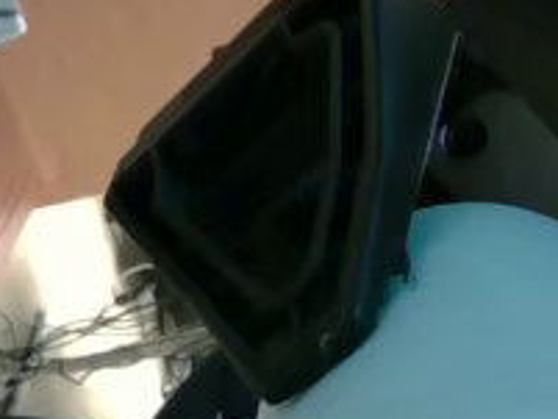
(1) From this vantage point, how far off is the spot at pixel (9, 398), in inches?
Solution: ~105.5 in
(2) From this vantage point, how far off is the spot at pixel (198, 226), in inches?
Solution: ~5.5 in
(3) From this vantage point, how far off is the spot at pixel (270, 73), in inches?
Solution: ~5.8 in
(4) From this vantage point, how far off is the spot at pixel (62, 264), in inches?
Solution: ~122.8 in
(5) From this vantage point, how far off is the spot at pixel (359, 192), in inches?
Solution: ~4.5 in
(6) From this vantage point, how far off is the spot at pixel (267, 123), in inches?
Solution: ~5.8 in
